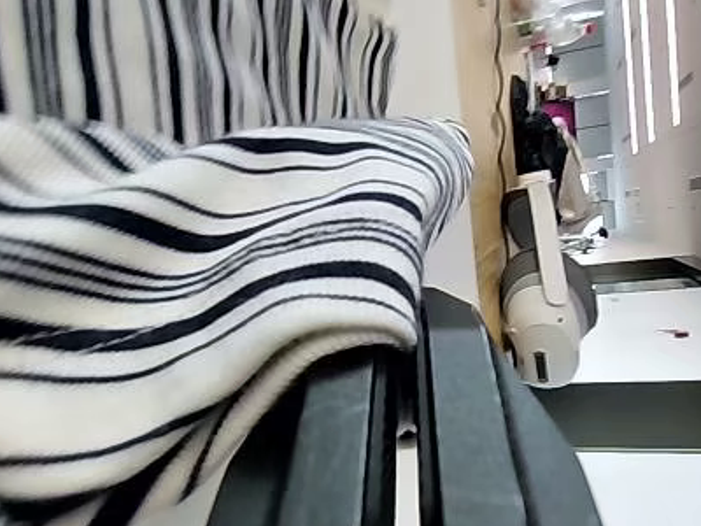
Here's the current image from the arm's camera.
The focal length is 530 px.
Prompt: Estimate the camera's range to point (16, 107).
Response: 8.5 cm.

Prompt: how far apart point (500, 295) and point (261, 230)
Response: 56.1 cm.

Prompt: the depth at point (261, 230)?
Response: 9.1 cm.

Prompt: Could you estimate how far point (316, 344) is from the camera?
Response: 7.1 cm.

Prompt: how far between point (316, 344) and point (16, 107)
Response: 5.7 cm.

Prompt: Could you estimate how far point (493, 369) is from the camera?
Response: 6.6 cm.

